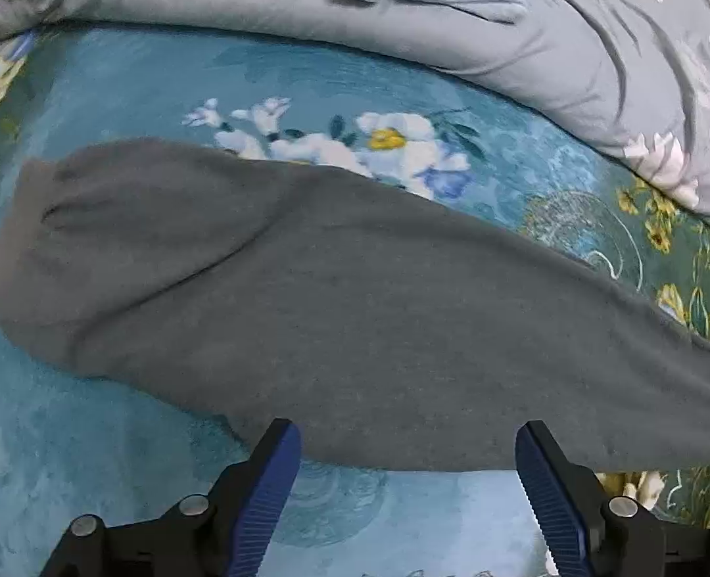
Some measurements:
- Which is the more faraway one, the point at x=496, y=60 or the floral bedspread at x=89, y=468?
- Probably the point at x=496, y=60.
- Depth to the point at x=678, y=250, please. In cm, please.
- Roughly 34.0 centimetres from the viewpoint.
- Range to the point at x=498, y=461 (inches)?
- The camera is 11.0 inches from the point at x=498, y=461.
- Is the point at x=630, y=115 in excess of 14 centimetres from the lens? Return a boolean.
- True
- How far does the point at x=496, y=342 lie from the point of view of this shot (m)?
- Roughly 0.293 metres from the viewpoint.
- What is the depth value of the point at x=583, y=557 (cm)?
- Roughly 5.7 centimetres from the viewpoint.
